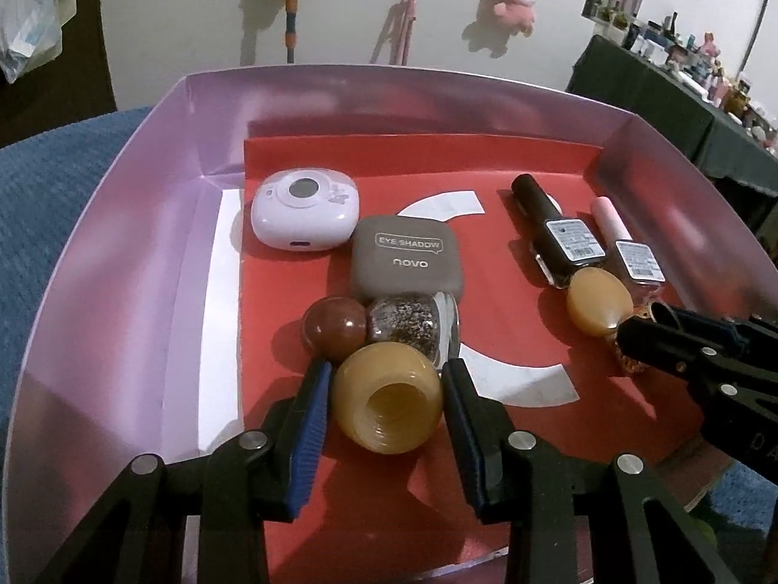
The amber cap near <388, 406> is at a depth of 107 mm.
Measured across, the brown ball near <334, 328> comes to 23 mm.
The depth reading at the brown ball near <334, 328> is 124 mm.
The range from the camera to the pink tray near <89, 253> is 85 mm.
